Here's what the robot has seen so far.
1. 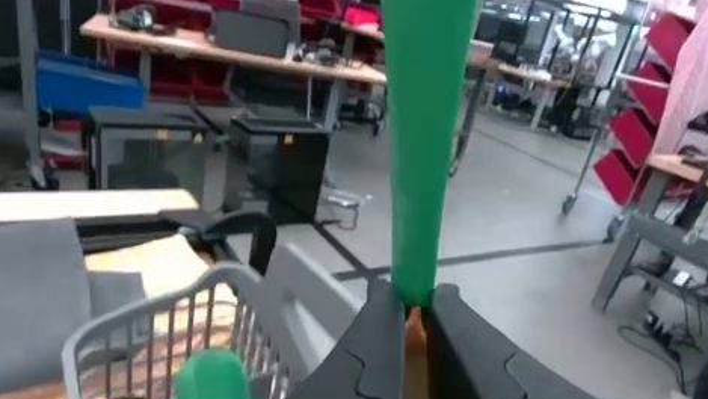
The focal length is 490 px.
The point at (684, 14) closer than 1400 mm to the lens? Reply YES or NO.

NO

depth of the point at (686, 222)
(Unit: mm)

2347 mm

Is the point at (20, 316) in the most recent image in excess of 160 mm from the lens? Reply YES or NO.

YES

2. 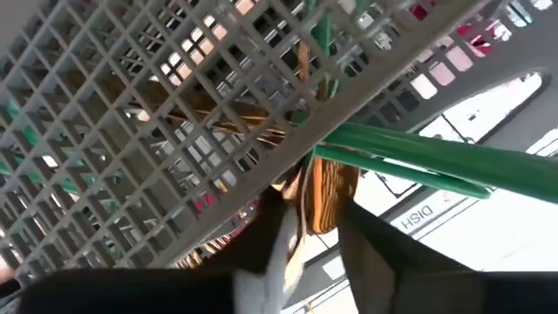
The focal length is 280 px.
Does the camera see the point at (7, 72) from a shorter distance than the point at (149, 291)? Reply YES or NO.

NO

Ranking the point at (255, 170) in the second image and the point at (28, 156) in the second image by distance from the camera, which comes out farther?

the point at (28, 156) in the second image

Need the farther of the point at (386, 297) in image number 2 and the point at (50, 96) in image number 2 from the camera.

the point at (50, 96) in image number 2

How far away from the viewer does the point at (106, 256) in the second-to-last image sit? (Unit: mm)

511 mm

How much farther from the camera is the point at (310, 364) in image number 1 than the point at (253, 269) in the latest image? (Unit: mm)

168 mm

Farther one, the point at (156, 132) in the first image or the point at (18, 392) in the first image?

the point at (156, 132) in the first image

